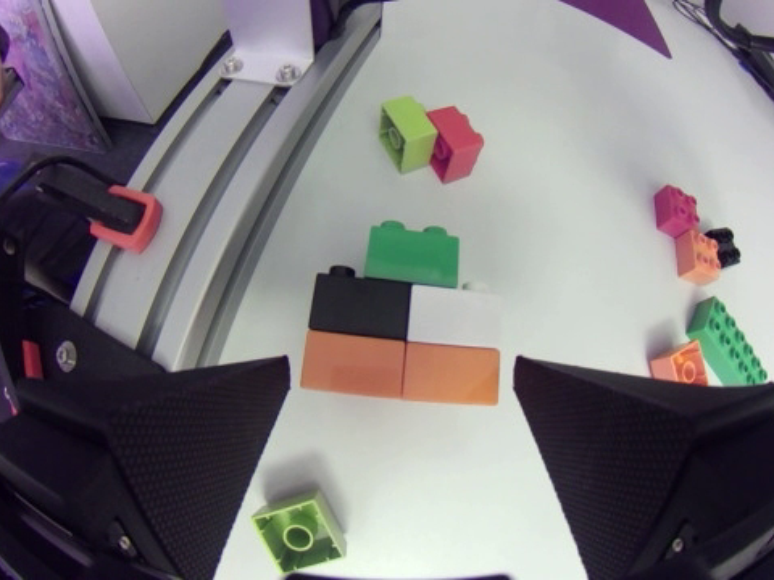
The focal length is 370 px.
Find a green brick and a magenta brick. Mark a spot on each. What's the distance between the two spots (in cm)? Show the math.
Green brick: at (411, 256), depth ~ 12.5 cm
Magenta brick: at (673, 203), depth ~ 20.8 cm
Gap in the image plane ~ 19.3 cm
Depth gap = 20.8 - 12.5 = 8.3 cm
Total distance = sqrt(gap in the image plane**2 + depth gap**2) = sqrt(19.3**2 + 8.3**2) = 21.0 cm
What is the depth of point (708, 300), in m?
0.19
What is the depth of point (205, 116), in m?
0.17
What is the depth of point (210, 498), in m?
0.06
